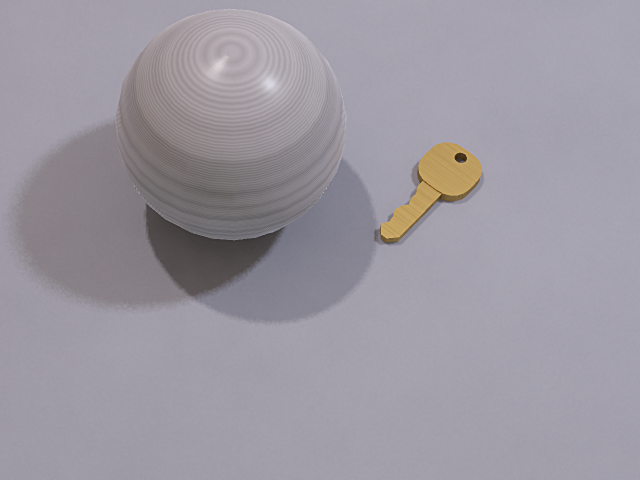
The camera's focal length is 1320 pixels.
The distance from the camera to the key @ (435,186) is 41.3 cm.
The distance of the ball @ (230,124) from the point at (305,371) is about 7.8 cm.
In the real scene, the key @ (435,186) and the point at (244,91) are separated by 8.6 cm, point to point.
